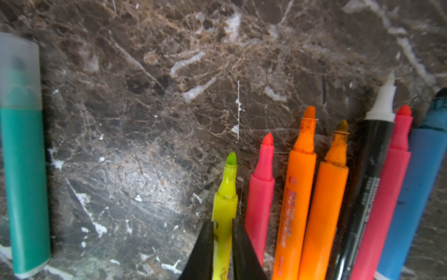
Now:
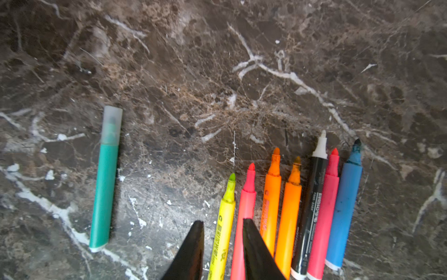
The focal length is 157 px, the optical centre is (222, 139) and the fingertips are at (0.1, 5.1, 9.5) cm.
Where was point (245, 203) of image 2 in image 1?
[256, 196]
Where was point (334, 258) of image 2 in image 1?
[389, 269]
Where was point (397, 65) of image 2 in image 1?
out of view
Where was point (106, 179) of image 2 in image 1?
[23, 167]
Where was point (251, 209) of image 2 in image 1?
[267, 206]
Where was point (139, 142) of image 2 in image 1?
[79, 104]
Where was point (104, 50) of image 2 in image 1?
out of view
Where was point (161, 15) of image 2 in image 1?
out of view
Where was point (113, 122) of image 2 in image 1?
[18, 66]
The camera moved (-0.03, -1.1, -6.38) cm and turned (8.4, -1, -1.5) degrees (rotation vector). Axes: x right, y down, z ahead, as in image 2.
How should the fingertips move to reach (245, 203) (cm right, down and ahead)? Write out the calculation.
Match in image 1: (256, 196)
Lens distortion: small, but non-square pixels can throw off triangulation
Estimated depth ≈ 15.4 cm
Right of the camera ≈ 2.2 cm
Down from the camera ≈ 5.8 cm
From the fingertips = (right, down, depth) − fingertips = (2.2, 5.8, 15.4) − (0.1, 5.1, 9.5) = (2.1, 0.7, 5.9) cm
Between the fingers? no
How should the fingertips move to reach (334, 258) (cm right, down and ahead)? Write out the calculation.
Match in image 1: (389, 269)
Lens distortion: small
With the camera's turn undone = (389, 269) rotated by (-8.4, 1, 1.5) degrees = (418, 323)
Shift in x = 418 − 334 = 84 px
Pixels from centre = 418 − 222 = 196 px
Depth = (focal length × move right − pixels from centre × move ahead) ÷ shift = (157 × (-0.03) − 196 × (-6.38)) ÷ 84 = (-4.71 − (-1250.48)) ÷ 84 = 1245.77 ÷ 84 = 14.8 cm
Right of the camera ≈ 10.6 cm
Down from the camera ≈ 10.5 cm
From the fingertips = (right, down, depth) − fingertips = (10.6, 10.5, 14.8) − (0.1, 5.1, 9.5) = (10.5, 5.4, 5.3) cm
Between the fingers? no
